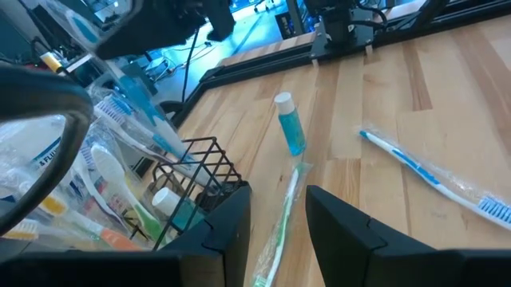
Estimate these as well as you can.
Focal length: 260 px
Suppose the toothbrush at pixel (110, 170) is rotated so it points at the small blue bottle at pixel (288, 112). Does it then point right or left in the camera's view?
Right.
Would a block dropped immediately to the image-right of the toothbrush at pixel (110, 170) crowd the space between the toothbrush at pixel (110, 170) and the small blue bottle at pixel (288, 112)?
Yes.
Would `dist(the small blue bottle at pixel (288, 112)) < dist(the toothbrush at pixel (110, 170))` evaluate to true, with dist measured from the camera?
No.
